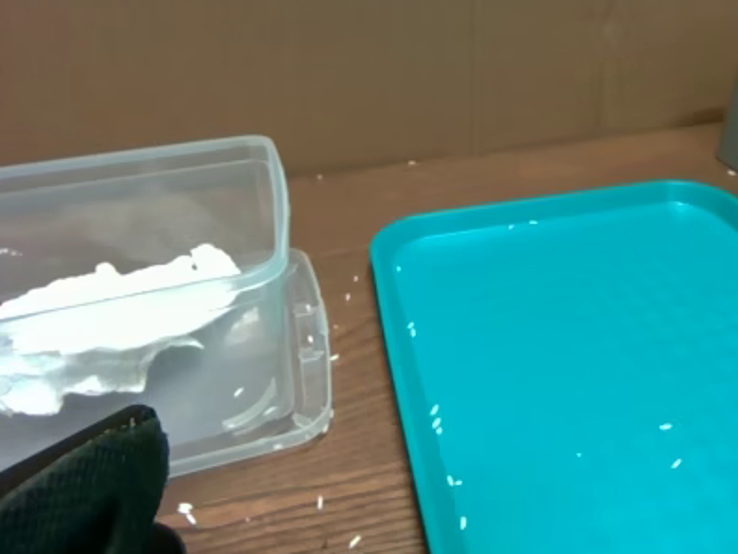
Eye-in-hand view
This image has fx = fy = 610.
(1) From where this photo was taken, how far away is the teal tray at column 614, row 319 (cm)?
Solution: 39.0 centimeters
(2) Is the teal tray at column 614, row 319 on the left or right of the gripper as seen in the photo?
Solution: right
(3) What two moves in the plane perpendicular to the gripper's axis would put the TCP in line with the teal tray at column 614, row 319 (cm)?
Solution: right by 10.1 centimeters, down by 15.4 centimeters
